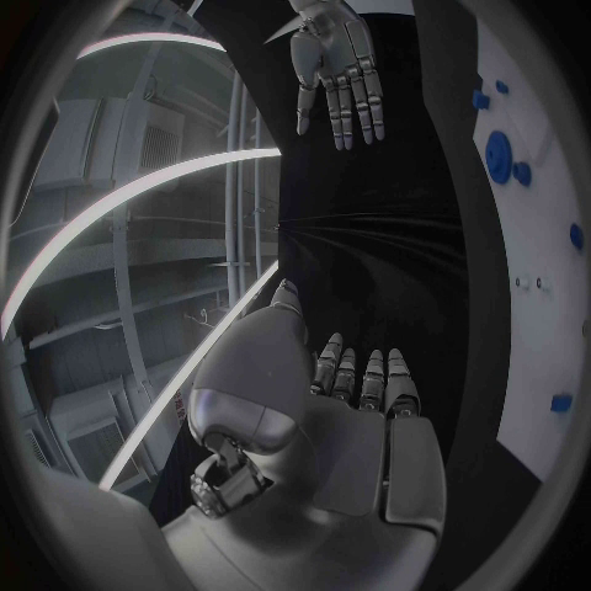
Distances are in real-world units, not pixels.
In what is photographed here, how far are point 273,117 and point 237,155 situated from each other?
2.393ft

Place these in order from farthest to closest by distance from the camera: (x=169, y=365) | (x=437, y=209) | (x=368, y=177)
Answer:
(x=169, y=365)
(x=368, y=177)
(x=437, y=209)

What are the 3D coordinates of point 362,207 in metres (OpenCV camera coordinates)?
(0.400, -0.450, 0.961)

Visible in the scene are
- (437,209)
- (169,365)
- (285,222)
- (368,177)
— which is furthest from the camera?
(169,365)

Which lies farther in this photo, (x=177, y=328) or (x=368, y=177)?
(x=177, y=328)

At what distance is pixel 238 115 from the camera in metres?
1.89

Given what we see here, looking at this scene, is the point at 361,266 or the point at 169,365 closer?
the point at 361,266

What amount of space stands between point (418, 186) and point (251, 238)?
2.16 meters

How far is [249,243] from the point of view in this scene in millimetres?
2377

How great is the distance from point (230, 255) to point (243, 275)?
271 millimetres

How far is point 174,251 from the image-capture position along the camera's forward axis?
1.61m

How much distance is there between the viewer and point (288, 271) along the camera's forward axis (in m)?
1.16

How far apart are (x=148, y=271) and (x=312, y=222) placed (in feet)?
6.65

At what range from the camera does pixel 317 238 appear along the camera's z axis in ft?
3.63

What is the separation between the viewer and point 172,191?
64.60 inches

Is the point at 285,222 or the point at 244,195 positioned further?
the point at 244,195

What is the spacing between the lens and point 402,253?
29.79 inches

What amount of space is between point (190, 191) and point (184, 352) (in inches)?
75.83

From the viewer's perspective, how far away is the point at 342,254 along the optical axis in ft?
3.09

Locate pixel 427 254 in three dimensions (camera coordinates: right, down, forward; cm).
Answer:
(63.4, -16.6, 67.5)

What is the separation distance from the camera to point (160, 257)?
4.930ft

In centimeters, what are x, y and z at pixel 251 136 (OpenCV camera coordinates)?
(-72.9, -198.1, 209.0)

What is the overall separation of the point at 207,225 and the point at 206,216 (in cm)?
11.7
